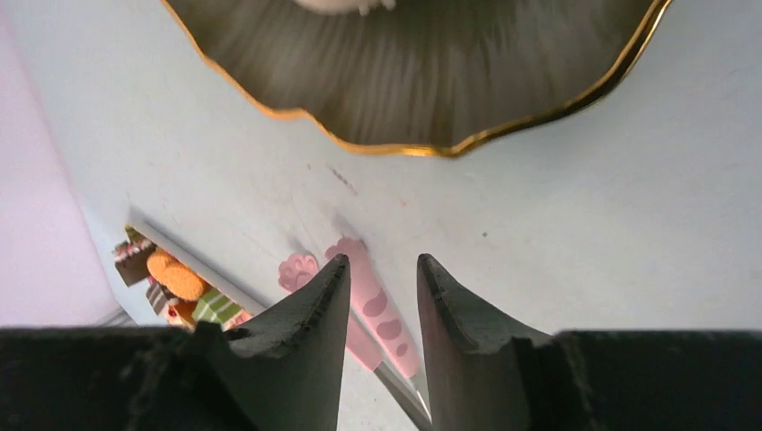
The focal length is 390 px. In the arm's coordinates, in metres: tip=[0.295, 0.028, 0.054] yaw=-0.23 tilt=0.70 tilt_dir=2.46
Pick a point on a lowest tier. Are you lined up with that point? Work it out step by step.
Lowest tier: at (431, 90)
Going straight down, the gripper lands at: (445, 207)
Offset right in the image: about -0.011 m
Offset up in the image: about 0.053 m
Image right, in the arm's axes = (cos(yaw), sin(yaw)) = (cos(-0.23), sin(-0.23)) = (0.974, -0.228)
Image up, in the arm's axes = (-sin(yaw), cos(yaw)) = (0.228, 0.974)
Move = offset right * image right + offset up * image up = -0.011 * (0.974, -0.228) + 0.053 * (0.228, 0.974) = (0.001, 0.054) m
Target = tip + move = (0.295, 0.028) + (0.001, 0.054) = (0.296, 0.082) m
Length of the move = sqrt(0.001^2 + 0.054^2) = 0.054 m
Lined up (within 0.02 m)? 0.054 >= 0.02, so no
